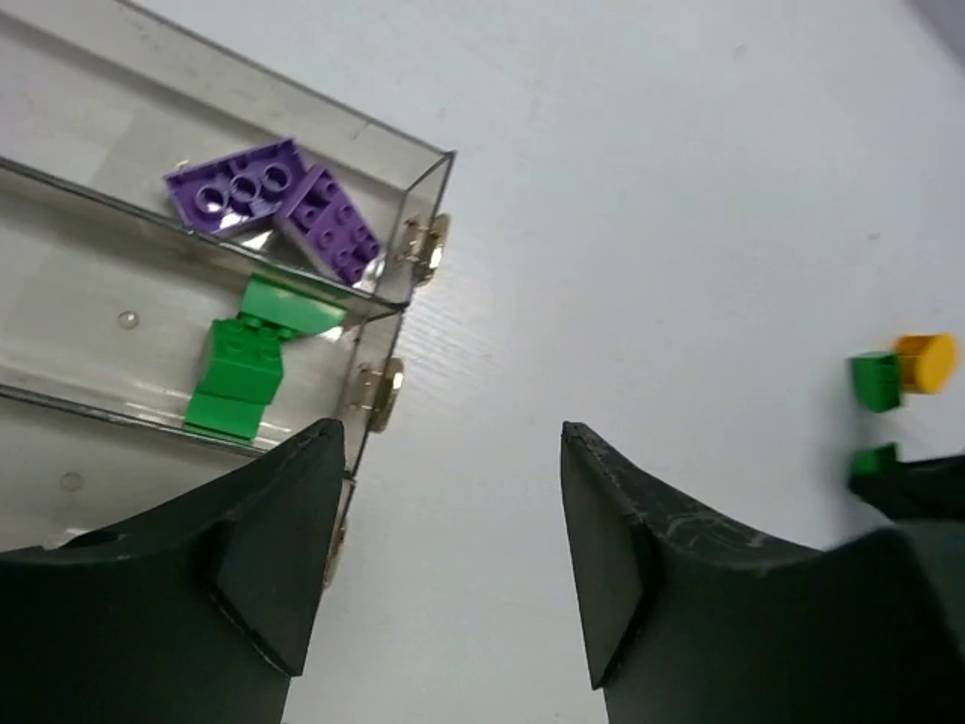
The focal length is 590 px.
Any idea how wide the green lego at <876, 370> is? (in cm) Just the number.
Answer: 3.7
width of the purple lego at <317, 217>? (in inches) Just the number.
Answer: 1.3
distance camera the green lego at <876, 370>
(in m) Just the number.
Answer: 0.486
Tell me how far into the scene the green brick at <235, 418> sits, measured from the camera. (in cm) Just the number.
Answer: 26.9
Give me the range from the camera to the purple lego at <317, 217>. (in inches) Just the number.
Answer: 10.8
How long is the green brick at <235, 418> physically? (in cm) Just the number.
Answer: 3.1
